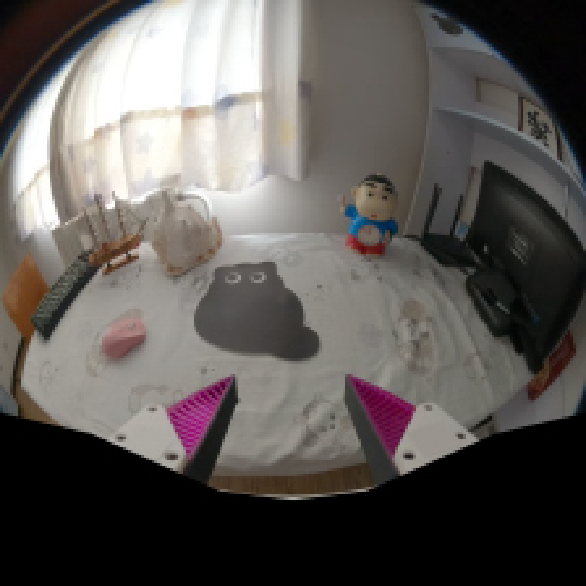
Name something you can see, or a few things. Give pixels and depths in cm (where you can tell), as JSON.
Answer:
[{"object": "white plush toy", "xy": [179, 231], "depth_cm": 46.5}, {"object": "white tablecloth", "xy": [315, 388], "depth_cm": 34.2}, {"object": "black monitor", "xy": [524, 252]}]

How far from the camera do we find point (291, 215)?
848mm

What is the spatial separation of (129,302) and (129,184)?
1.588ft

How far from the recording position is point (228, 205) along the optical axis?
2.609 ft

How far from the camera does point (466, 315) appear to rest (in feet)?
1.542

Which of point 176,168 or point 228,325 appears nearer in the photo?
point 228,325

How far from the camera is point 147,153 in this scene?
0.575 metres

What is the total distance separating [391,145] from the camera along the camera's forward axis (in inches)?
25.98

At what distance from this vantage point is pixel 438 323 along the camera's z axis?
0.449 m

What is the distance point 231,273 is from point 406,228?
0.762 m

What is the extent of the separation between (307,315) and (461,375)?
0.358m

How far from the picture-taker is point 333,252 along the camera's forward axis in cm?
62.0

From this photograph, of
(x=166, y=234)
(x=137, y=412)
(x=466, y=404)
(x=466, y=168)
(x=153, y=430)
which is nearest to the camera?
(x=153, y=430)

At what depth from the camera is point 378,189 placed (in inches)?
19.07

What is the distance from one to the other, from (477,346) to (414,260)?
1.081 feet

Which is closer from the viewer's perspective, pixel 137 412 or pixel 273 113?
pixel 137 412

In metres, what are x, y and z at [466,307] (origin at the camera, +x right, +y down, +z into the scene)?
(0.475, 0.042, 0.490)

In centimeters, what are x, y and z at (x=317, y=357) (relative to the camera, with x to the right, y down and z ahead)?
(4.3, 11.3, 38.5)
